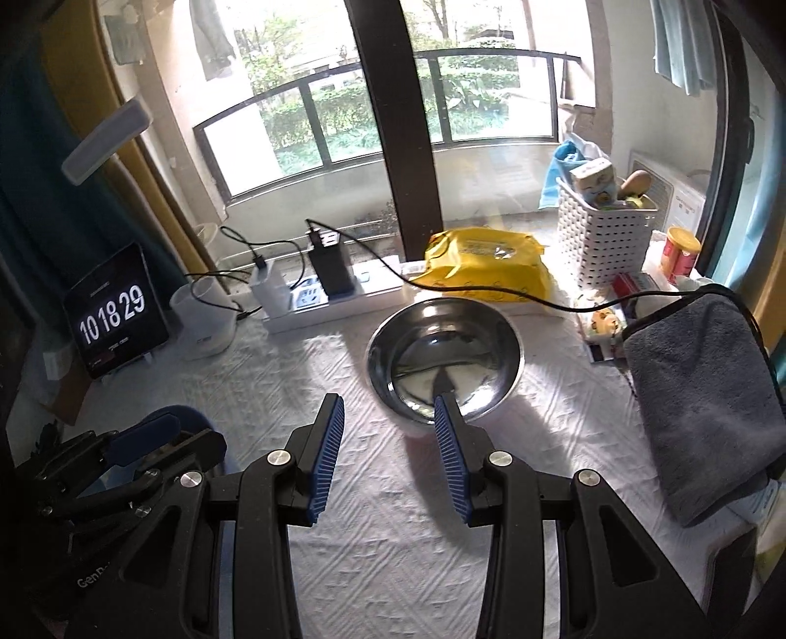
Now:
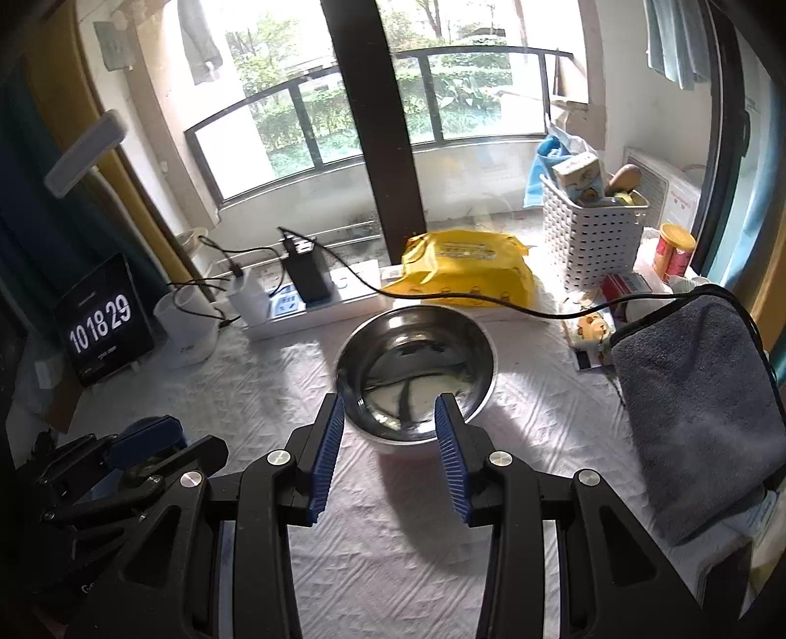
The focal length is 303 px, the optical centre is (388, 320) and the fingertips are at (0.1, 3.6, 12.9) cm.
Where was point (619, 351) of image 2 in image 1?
[631, 344]
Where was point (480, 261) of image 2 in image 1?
[501, 258]
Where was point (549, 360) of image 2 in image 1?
[565, 353]
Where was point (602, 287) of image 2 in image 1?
[613, 285]
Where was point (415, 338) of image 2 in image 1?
[446, 329]
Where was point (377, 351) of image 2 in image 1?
[408, 340]
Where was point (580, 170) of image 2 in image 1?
[596, 175]
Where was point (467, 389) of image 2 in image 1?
[494, 377]
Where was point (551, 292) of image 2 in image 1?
[565, 289]
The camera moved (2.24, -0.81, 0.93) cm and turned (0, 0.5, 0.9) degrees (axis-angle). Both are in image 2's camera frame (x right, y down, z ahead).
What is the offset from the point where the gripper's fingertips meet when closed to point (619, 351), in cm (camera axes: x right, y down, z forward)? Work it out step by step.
Match in image 1: (631, 344)
Lens distortion: too large to triangulate
Depth by eye ≈ 20.0 cm
Right of the camera ≈ 19.5 cm
Down from the camera ≈ 2.6 cm
Offset = (right, down, depth) - fingertips = (19.5, 2.6, 20.0) - (0.1, 3.6, 12.9) = (19.4, -1.0, 7.1) cm
Between the fingers? no
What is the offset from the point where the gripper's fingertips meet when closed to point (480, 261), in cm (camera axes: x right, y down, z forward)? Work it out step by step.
Match in image 1: (501, 258)
Lens distortion: too large to triangulate
Depth by eye ≈ 27.5 cm
Right of the camera ≈ 8.8 cm
Down from the camera ≈ -5.6 cm
Offset = (right, down, depth) - fingertips = (8.8, -5.6, 27.5) - (0.1, 3.6, 12.9) = (8.7, -9.2, 14.6) cm
Between the fingers? no
